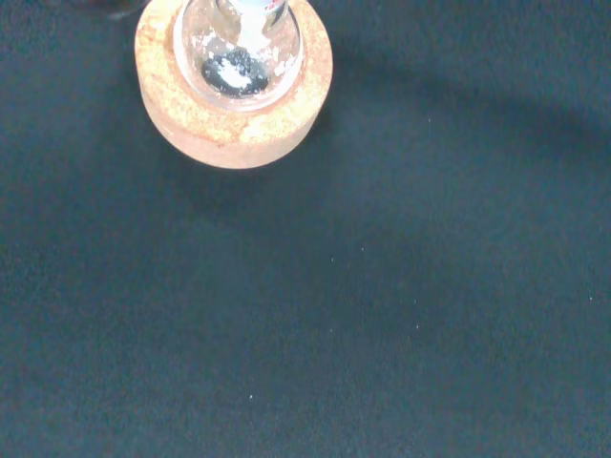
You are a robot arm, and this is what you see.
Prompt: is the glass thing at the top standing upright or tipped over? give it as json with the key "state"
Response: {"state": "upright"}

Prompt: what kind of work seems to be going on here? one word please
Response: chemistry

Prompt: Where along the depth axis is the small round-bottom flask at <239, 52>, counting from the camera?
Response: 0.215 m

Prompt: What's the distance from my viewpoint to the point at <243, 337>?
Response: 0.239 m

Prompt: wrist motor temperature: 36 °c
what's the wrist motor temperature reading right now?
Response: it's 36 °c

Prompt: What's the z-distance of the point at <7, 128> from the camera?
Response: 0.236 m

Prompt: does the point at <506, 96> exceed 0.68 m in distance from the camera
(yes/no)
Response: no

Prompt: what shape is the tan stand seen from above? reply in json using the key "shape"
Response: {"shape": "round"}

